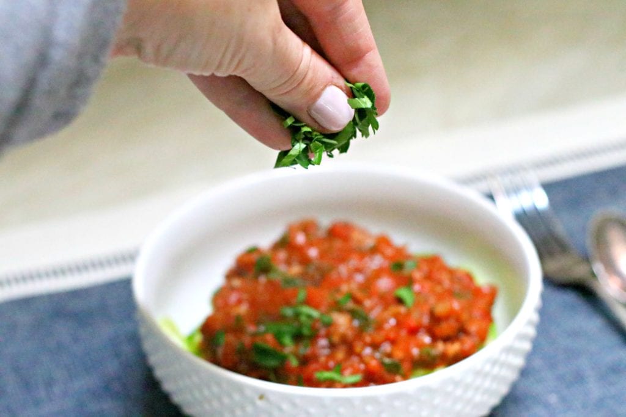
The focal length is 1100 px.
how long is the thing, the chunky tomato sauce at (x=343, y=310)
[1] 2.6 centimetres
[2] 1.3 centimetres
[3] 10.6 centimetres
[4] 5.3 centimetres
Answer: [3]
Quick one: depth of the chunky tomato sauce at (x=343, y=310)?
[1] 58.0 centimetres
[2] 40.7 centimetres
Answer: [2]
